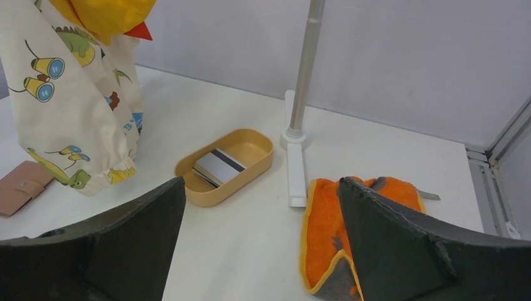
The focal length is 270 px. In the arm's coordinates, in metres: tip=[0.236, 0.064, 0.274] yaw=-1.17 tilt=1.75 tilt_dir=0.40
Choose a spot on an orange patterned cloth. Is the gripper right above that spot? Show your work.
Orange patterned cloth: pixel (329, 275)
Where the gripper would land: below the picture
Gap right in the picture ≈ 0.086 m
Gap up in the picture ≈ 0.048 m
Picture right, in the arm's axes = (cos(yaw), sin(yaw)) = (cos(-1.17), sin(-1.17)) = (0.390, -0.921)
Picture up, in the arm's axes = (-sin(yaw), cos(yaw)) = (0.921, 0.390)
Move = gap right × picture right + gap up × picture up = 0.086 × (0.390, -0.921) + 0.048 × (0.921, 0.390) = (0.078, -0.060) m
Goal = tip + move = (0.236, 0.064) + (0.078, -0.060) = (0.314, 0.004) m
Length of the move = √(0.078² + (-0.060)²) = 0.098 m
Lined up (within 0.02 m)? 0.098 ≥ 0.02, so no
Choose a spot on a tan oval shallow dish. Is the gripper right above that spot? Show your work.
Tan oval shallow dish: pixel (246, 144)
Where the gripper would land: below the picture
Gap right in the picture ≈ -0.030 m
Gap up in the picture ≈ 0.341 m
Picture right, in the arm's axes = (cos(yaw), sin(yaw)) = (cos(-1.17), sin(-1.17)) = (0.390, -0.921)
Picture up, in the arm's axes = (-sin(yaw), cos(yaw)) = (0.921, 0.390)
Move = gap right × picture right + gap up × picture up = -0.030 × (0.390, -0.921) + 0.341 × (0.921, 0.390) = (0.302, 0.161) m
Goal = tip + move = (0.236, 0.064) + (0.302, 0.161) = (0.538, 0.225) m
Length of the move = √(0.302² + 0.161²) = 0.342 m
Lined up (within 0.02 m)? 0.342 ≥ 0.02, so no
